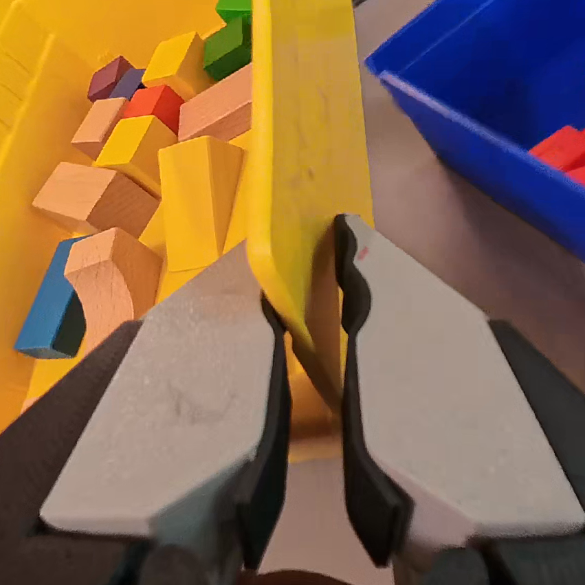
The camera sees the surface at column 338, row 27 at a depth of 7.9 inches.
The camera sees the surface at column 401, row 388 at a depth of 3.2 inches.
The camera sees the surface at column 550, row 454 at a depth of 2.8 inches.
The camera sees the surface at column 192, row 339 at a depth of 3.6 inches.
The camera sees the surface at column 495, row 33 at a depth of 16.4 inches.
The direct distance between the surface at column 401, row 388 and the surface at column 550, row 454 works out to 0.8 inches.
